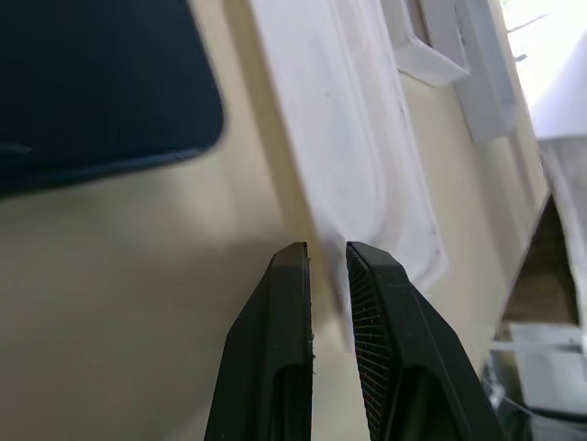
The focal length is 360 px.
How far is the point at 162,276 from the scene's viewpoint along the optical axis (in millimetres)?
80

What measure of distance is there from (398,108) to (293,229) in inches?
3.70

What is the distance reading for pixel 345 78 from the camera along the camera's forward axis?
0.457 feet

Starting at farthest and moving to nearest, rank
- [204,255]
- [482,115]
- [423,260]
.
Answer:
[482,115] → [423,260] → [204,255]

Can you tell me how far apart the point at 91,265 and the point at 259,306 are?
34 mm

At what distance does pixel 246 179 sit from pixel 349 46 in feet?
0.272

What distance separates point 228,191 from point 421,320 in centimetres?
5.7

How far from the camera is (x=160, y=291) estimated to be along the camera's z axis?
0.079 metres

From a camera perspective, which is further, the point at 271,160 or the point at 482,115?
the point at 482,115

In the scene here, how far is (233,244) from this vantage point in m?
0.096

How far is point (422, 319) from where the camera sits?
0.221 feet

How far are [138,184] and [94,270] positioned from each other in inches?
0.80

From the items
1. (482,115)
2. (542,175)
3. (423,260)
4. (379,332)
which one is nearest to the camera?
(379,332)

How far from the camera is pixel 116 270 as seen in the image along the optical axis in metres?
0.074

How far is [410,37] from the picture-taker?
0.173 metres

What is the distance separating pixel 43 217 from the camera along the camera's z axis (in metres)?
0.066

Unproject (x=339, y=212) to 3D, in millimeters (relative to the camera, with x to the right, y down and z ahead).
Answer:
(15, -3, 117)

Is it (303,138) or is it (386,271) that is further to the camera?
(303,138)

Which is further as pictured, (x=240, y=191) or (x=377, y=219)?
(x=377, y=219)

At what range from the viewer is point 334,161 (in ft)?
0.400

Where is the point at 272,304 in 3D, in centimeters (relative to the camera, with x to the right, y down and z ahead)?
(-0.4, 1.6, 6.8)

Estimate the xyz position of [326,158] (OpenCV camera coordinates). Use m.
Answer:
(0.010, -0.021, 0.118)

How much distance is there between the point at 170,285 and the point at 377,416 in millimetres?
51
